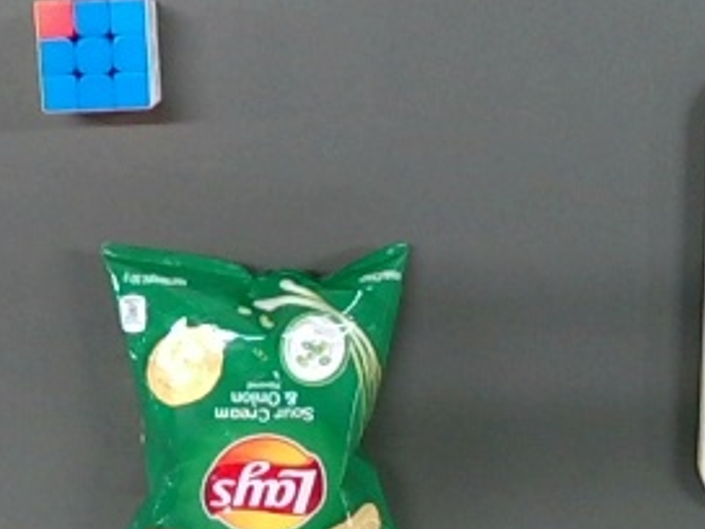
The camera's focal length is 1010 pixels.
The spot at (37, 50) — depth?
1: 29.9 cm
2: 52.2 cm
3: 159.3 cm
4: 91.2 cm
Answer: 2
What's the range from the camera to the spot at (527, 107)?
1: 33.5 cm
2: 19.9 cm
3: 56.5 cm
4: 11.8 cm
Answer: 3
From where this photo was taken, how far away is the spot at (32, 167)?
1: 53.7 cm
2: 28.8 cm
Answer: 1
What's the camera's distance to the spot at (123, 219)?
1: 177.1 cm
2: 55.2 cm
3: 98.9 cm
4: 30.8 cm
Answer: 2
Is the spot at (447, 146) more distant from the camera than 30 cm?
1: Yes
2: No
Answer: 1
